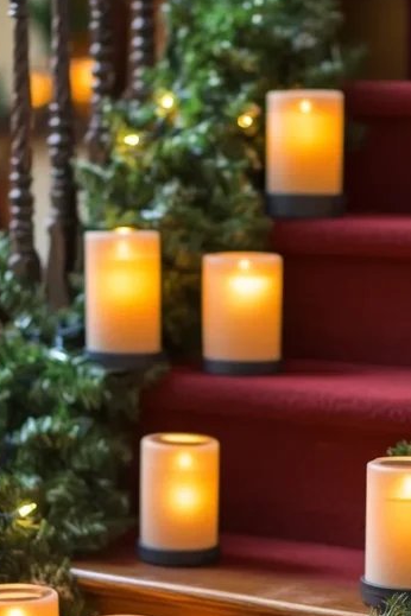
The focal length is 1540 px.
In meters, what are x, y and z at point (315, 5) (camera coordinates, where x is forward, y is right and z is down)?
(2.71, 0.19, -0.53)

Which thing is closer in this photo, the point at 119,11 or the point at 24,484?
the point at 24,484

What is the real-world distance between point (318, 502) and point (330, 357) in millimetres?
340

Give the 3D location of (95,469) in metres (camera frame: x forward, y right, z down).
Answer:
(2.31, -0.16, 0.24)

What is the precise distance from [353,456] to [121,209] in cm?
60

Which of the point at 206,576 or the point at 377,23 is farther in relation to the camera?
the point at 377,23

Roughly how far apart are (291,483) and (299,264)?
16.7 inches

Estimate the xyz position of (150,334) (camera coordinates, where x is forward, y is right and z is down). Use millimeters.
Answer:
(2399, -86, 41)

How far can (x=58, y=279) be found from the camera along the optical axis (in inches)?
102

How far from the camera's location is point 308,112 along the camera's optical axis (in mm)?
2567

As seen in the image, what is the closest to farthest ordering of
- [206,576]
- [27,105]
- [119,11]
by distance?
[206,576] → [27,105] → [119,11]

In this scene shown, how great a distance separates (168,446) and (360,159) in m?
0.80

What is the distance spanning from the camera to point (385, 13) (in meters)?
2.89

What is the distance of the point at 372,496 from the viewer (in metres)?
1.92

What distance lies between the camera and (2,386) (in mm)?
2359

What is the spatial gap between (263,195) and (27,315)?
0.46 m

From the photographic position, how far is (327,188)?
8.55 feet

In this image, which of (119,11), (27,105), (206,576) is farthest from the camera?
(119,11)

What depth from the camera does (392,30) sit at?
2894 mm

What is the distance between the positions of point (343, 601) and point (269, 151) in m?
0.89

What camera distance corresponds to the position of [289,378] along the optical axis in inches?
94.4

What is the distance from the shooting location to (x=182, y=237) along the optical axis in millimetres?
2527

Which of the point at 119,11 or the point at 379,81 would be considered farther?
the point at 119,11
